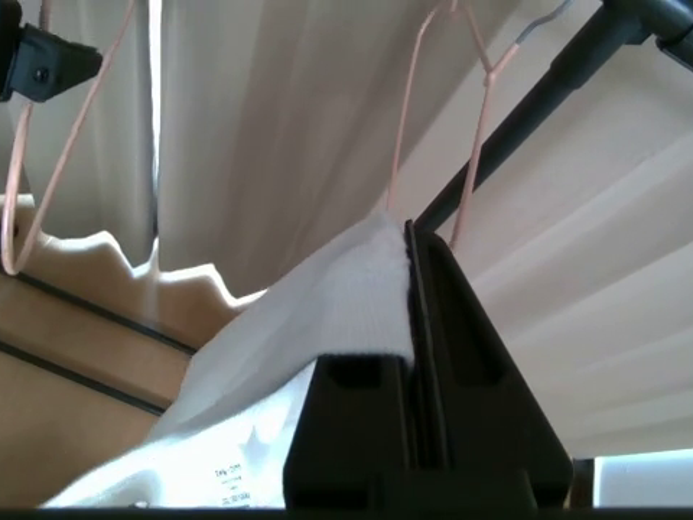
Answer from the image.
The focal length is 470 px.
What depth does the camera see pixel x=659, y=432 at in cm? A rough figure will do.
=> 107 cm
Between pixel x=667, y=331 and pixel x=117, y=341, what's closest to the camera?
=> pixel x=667, y=331
What's the camera depth reading for pixel x=341, y=184 in cm? A rough figure will do.
=> 81 cm
Pixel x=650, y=488 is how far from the camera in cm? A rough figure will do.
=> 103 cm
